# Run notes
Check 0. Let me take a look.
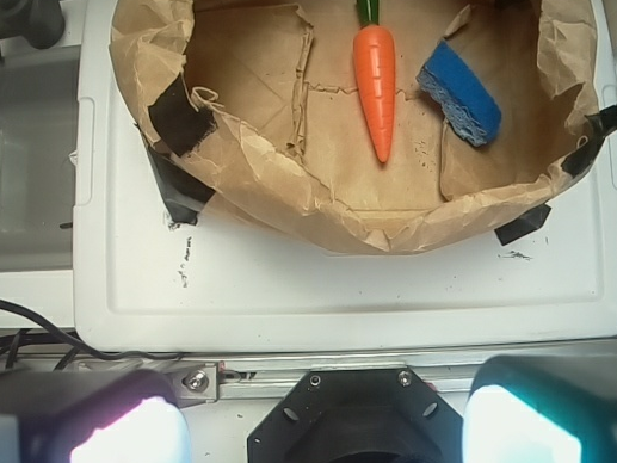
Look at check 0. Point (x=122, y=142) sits 11.7 inches from the camera.
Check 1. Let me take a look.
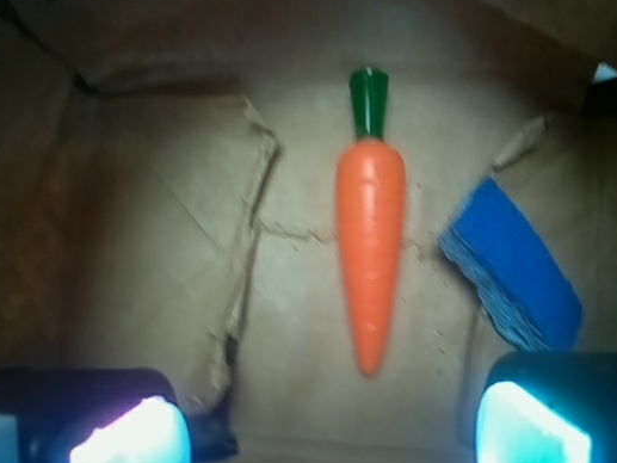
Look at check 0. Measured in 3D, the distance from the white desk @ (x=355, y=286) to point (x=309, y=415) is 3.7 inches.
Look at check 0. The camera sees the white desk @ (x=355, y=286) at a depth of 11.1 inches.
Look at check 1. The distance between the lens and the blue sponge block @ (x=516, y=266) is 5.7 inches.
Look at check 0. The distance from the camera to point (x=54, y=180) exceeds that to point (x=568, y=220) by 2.7 inches.
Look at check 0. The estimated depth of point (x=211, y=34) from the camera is 11.9 inches.
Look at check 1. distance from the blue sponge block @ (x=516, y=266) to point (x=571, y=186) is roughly 2.3 inches
